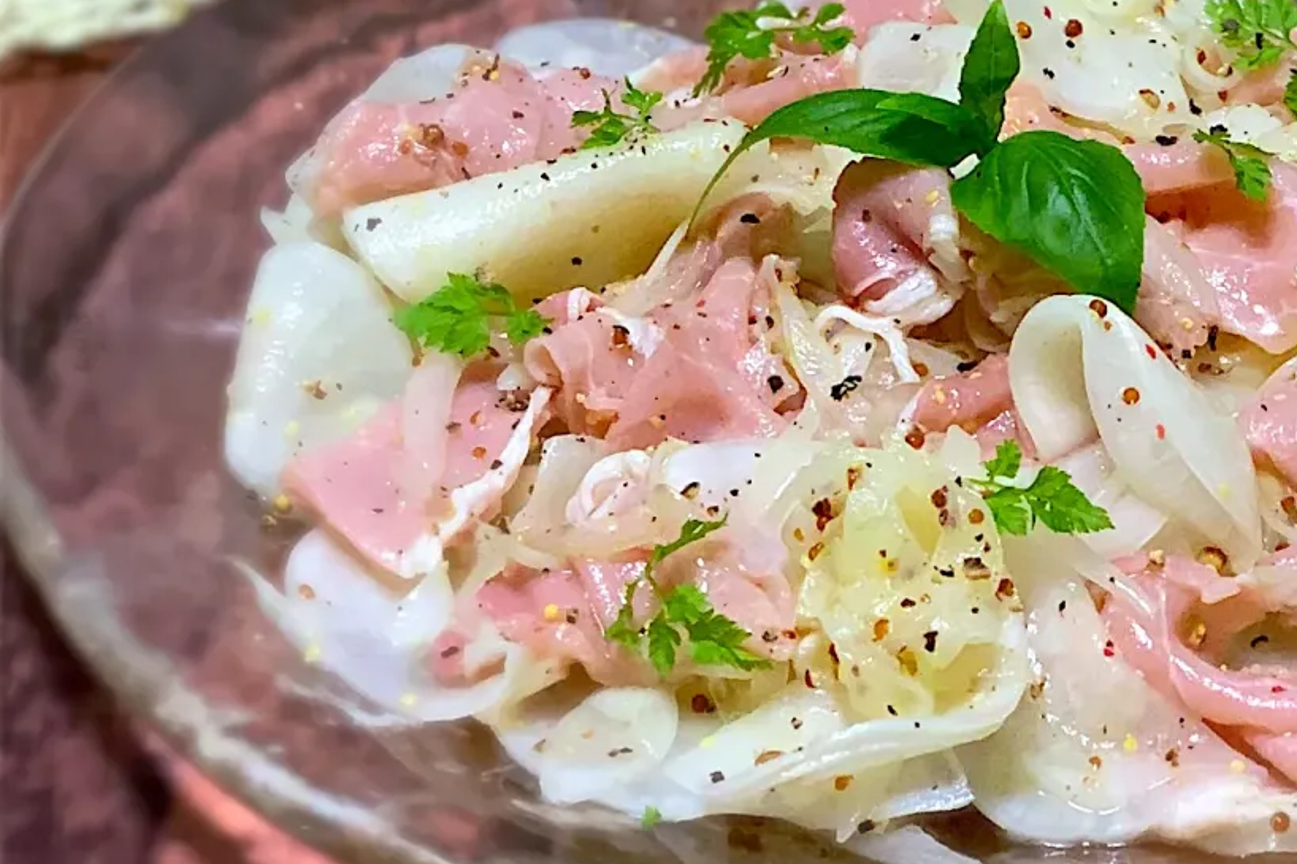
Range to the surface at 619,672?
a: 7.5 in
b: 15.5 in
b: 15.5 in
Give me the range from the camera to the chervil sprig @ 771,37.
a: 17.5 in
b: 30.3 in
a: 17.5 in
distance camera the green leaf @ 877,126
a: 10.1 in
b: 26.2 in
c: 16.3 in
c: 16.3 in
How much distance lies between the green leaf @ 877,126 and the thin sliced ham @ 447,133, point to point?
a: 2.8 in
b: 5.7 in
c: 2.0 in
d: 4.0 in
a: 2.8 in
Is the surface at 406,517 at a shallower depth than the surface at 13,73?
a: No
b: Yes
b: Yes
